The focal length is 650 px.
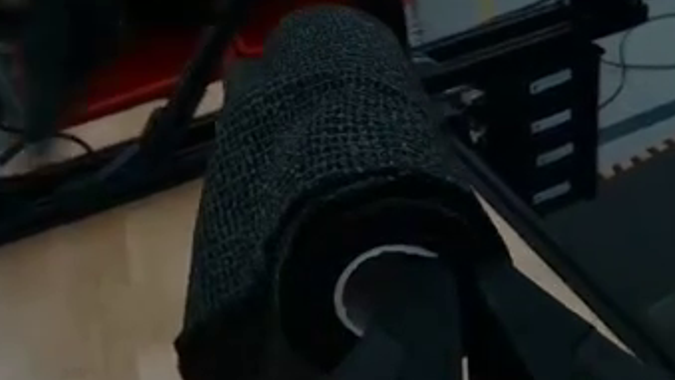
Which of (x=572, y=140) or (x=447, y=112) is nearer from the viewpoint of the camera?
(x=447, y=112)

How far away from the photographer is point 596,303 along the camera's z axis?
35.7 centimetres

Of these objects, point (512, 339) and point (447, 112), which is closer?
point (512, 339)

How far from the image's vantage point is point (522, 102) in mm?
628

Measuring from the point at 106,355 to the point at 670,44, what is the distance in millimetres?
2288

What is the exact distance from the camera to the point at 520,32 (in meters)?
0.633

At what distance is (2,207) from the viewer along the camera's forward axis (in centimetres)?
55.4

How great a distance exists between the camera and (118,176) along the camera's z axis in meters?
0.554

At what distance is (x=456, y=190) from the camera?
10.4 centimetres

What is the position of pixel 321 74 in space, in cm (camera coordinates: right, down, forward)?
(-0.3, -2.4, 13.6)

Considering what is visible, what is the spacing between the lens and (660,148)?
170.1 cm

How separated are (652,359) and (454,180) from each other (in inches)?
10.74

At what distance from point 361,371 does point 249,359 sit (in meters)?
0.059

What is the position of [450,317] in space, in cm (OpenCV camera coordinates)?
(1.4, 1.5, 7.7)

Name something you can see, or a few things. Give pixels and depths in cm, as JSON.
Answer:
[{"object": "pale core", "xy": [375, 281], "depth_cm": 10.4}, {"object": "compact black roll", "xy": [315, 182], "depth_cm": 10.7}]

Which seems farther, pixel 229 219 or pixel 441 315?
pixel 229 219

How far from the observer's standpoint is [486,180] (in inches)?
18.75

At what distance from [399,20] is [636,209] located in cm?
120.4
